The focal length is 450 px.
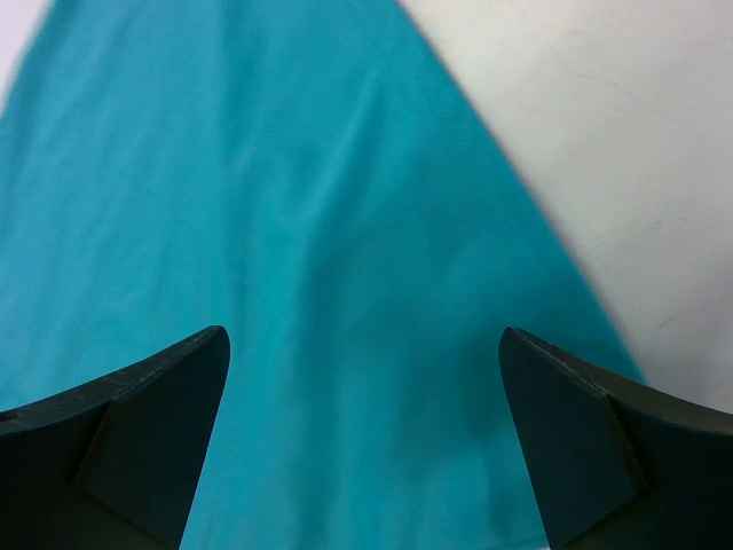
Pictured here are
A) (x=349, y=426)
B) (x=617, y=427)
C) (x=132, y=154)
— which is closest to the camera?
(x=617, y=427)

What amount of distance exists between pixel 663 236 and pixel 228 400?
0.201m

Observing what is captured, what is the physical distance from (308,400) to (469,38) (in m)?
0.166

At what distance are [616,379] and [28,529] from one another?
0.107 metres

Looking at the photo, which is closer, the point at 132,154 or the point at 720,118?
the point at 720,118

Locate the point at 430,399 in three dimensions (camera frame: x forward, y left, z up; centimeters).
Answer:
(17.7, -2.6, -5.0)

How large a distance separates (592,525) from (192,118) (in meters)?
0.251

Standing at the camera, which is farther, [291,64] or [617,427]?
[291,64]

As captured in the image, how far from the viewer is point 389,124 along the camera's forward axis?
189 millimetres

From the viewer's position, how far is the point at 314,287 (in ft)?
0.670

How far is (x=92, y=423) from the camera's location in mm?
77

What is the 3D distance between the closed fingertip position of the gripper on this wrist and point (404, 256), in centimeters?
4.7

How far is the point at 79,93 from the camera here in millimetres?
304

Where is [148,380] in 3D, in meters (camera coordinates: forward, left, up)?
(0.097, 0.047, -0.023)

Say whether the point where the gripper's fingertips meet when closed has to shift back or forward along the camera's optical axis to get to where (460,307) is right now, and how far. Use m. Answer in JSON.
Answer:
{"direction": "forward", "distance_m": 0.023}

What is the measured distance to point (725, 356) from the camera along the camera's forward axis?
0.133 metres

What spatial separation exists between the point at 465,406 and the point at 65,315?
276 millimetres

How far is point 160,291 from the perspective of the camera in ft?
0.841

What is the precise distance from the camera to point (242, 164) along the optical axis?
227mm

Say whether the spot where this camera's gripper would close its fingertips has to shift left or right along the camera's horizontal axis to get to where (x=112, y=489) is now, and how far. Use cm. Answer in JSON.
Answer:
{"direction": "left", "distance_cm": 4.4}

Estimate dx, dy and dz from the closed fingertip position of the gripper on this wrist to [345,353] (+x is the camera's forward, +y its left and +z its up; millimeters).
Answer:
(47, 5, -16)

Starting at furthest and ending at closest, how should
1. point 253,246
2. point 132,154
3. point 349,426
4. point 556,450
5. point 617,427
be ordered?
point 132,154 > point 253,246 > point 349,426 > point 556,450 > point 617,427

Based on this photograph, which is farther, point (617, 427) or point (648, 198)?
point (648, 198)

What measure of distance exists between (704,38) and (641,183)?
0.046 m

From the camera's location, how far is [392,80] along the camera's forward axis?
18.8 centimetres

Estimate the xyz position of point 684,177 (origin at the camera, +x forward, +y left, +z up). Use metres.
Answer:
(0.139, -0.100, 0.030)

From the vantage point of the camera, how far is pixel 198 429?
12.4cm
